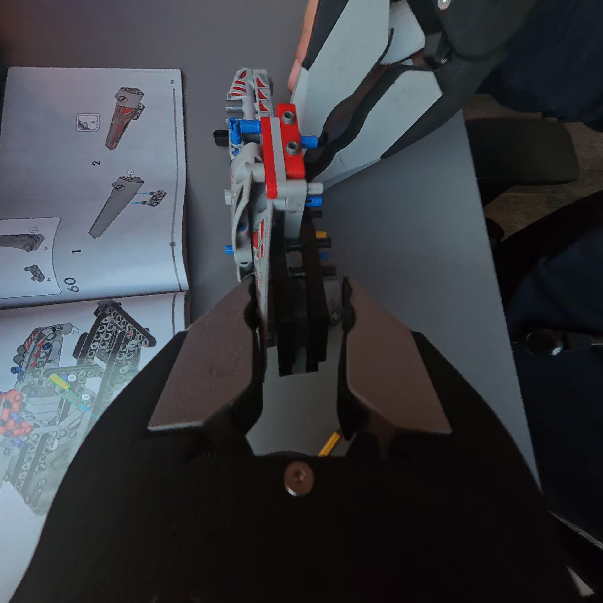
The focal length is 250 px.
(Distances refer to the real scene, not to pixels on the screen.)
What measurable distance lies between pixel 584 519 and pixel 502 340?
0.231 m

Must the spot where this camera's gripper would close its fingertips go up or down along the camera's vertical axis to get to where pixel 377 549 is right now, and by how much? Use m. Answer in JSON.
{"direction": "down", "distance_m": 0.056}

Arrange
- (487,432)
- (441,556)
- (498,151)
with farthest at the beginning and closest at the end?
(498,151) > (487,432) > (441,556)

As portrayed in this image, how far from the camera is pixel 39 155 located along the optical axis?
0.182 metres

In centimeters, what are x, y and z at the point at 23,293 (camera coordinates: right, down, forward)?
(-17.2, -0.5, 15.6)

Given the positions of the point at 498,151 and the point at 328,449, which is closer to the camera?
the point at 328,449

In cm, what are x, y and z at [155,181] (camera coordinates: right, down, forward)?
(-10.8, -9.0, 18.8)

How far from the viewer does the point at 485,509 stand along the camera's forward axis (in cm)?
4.9

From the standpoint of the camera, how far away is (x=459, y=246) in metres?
0.211

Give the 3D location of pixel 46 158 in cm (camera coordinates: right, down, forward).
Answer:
(-18.4, -10.3, 18.3)

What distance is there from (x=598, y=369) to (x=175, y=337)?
0.337 meters

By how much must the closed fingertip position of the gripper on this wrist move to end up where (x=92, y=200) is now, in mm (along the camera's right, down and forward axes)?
(-145, -55, 24)

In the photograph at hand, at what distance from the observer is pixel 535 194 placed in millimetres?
1156

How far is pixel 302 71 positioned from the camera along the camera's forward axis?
12.3 cm

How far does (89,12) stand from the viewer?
0.213 m

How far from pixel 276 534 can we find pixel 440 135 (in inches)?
11.81

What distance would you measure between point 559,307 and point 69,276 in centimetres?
41.2

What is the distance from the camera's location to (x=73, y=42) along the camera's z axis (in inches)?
8.07

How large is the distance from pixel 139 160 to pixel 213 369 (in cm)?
19.5

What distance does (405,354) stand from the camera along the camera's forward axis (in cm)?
8.3

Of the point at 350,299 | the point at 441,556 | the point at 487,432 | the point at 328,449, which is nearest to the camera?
the point at 441,556

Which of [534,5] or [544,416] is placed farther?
[544,416]

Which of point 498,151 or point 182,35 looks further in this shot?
point 498,151

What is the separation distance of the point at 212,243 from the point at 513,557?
0.195 meters

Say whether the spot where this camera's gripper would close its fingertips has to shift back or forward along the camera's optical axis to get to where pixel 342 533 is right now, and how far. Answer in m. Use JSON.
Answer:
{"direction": "back", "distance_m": 0.109}

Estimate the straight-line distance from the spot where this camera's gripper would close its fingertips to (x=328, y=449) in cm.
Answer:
11.3

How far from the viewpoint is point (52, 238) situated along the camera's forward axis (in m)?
0.160
